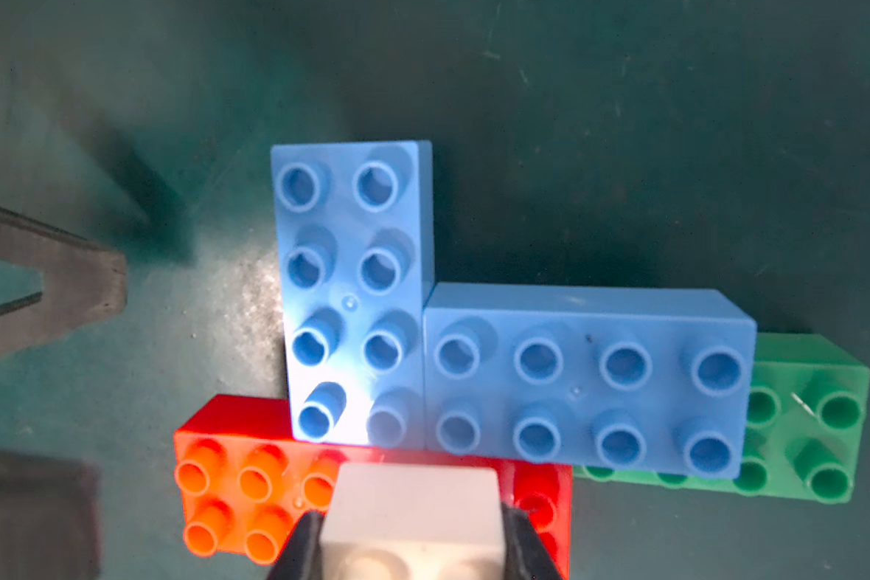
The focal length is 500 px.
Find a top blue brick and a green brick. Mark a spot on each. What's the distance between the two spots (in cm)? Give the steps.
Top blue brick: pixel (567, 373), depth ≈ 10.4 cm
Green brick: pixel (808, 380), depth ≈ 10.5 cm
Gap in the image plane ≈ 5.2 cm
Depth gap = 10.5 - 10.4 = 0.1 cm
Distance = sqrt(gap in the image plane^2 + depth gap^2) = sqrt(5.2^2 + 0.1^2) = 5.2 cm
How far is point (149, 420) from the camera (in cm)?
17.8
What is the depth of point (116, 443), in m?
0.183
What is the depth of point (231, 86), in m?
0.147
